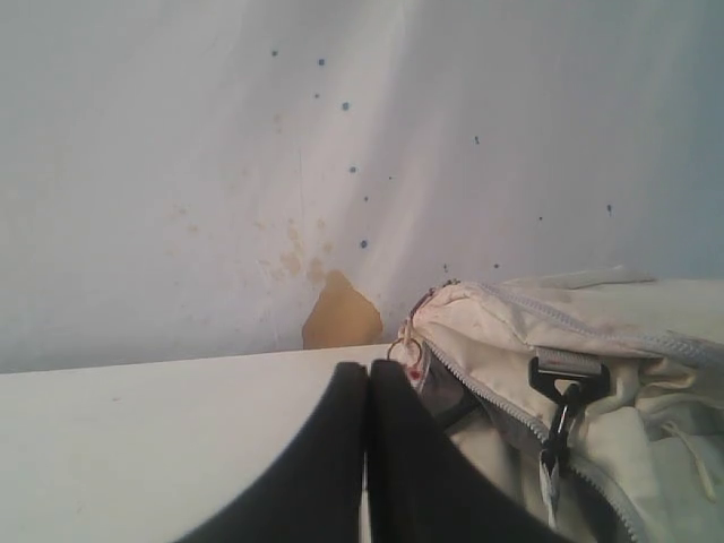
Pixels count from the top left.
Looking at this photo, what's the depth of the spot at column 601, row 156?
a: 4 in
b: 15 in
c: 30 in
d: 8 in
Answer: c: 30 in
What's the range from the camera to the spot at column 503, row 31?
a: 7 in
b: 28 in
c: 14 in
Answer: b: 28 in
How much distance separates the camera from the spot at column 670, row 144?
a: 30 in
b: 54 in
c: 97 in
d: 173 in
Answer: a: 30 in
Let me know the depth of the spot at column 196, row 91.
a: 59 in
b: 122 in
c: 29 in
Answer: c: 29 in
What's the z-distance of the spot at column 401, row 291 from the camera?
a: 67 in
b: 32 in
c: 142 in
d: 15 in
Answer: b: 32 in
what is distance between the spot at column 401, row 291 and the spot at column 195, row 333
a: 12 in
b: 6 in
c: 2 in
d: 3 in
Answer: a: 12 in
